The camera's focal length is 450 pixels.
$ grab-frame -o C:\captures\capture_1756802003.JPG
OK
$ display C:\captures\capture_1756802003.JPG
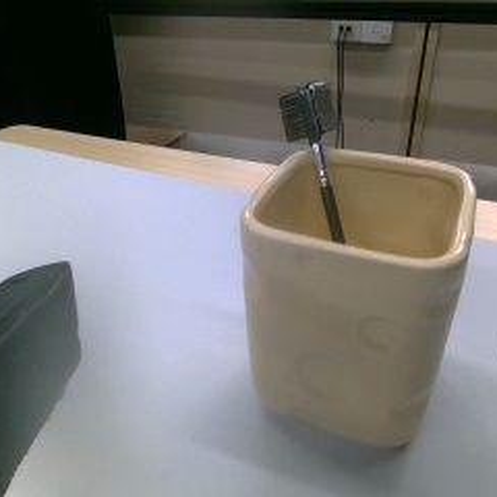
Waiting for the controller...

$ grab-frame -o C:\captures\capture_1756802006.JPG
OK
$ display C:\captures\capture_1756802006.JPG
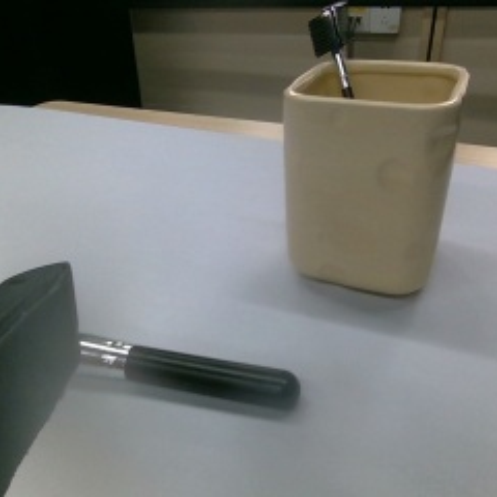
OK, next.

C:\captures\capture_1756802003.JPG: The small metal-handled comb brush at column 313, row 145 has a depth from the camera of 0.212 m.
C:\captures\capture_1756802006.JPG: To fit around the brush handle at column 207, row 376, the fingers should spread 0.015 m.
